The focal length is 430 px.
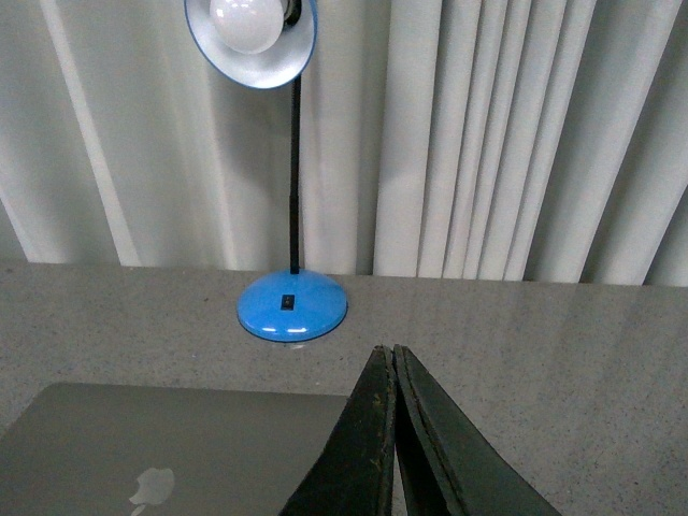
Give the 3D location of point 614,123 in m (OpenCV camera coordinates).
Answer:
(0.314, -0.163, 0.493)

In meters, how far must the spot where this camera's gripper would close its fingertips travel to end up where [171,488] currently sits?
0.320

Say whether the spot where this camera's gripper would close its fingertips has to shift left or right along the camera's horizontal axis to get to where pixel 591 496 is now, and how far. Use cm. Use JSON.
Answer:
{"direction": "right", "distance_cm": 19.2}

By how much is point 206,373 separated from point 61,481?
151 millimetres

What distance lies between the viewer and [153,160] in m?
0.582

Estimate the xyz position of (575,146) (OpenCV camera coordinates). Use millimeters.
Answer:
(295, -149, 542)

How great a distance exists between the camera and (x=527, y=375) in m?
0.458

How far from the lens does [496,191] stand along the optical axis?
554 mm

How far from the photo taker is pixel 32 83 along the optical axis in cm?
54.1

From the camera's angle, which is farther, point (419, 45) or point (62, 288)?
point (62, 288)

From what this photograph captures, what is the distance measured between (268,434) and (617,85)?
525 mm

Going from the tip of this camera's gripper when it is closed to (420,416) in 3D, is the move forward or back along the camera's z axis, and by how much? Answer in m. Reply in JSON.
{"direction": "back", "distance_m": 0.027}

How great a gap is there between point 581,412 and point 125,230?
0.609 m

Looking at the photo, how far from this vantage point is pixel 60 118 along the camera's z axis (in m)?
0.571

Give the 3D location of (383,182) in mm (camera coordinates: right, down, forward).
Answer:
(51, -107, 565)

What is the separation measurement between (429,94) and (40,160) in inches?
20.79

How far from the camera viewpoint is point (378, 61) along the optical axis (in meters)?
0.516

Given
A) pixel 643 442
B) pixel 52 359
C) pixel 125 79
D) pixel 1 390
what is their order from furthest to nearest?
pixel 125 79, pixel 52 359, pixel 1 390, pixel 643 442

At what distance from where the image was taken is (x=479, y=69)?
18.23 inches

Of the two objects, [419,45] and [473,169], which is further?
[473,169]

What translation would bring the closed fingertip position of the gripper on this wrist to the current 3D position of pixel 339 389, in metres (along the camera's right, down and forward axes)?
(-0.013, 0.107, 0.338)

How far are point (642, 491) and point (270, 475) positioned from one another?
0.303 m

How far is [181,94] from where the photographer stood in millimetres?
554

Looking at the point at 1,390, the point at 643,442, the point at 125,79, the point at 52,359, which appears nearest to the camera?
the point at 643,442

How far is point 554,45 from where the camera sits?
17.38 inches

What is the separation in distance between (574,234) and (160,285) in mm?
584

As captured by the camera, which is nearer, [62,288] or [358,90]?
[358,90]
